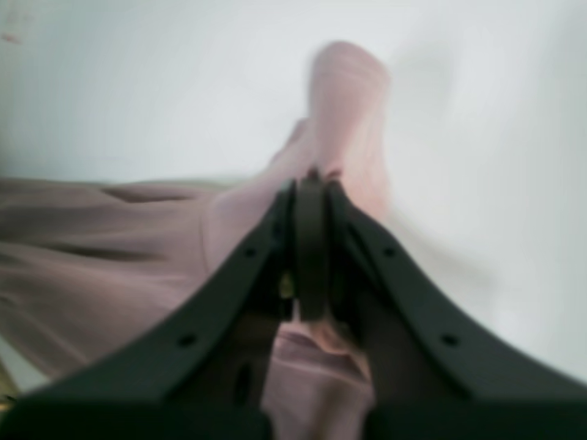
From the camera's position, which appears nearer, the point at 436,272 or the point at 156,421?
the point at 156,421

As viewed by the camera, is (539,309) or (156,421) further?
(539,309)

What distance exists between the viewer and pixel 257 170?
9.82 inches

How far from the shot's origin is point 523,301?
0.511 ft

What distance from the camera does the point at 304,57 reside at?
9.76 inches

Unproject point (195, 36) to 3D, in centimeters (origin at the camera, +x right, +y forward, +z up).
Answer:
(-8.9, 31.5, 16.8)

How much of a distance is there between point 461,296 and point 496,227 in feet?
0.133

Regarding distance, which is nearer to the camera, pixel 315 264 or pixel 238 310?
pixel 238 310

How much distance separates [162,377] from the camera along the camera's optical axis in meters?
0.052

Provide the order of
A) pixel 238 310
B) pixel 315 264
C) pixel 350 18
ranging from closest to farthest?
pixel 238 310 < pixel 315 264 < pixel 350 18

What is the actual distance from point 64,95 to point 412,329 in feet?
1.590

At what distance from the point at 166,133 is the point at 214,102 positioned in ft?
0.189

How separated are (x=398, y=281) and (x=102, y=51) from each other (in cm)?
44.3

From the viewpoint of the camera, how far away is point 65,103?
40.8 cm

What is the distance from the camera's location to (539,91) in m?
0.166

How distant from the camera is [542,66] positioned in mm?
167

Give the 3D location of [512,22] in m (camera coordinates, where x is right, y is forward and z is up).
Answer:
(0.123, 0.178, 0.111)

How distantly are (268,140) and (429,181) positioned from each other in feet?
0.397

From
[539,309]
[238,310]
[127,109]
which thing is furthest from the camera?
[127,109]

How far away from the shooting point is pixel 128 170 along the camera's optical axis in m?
0.323

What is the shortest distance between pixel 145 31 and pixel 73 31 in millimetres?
144

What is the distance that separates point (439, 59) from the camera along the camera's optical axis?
0.196m

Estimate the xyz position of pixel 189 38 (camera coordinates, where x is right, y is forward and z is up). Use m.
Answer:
(-0.095, 0.319, 0.169)
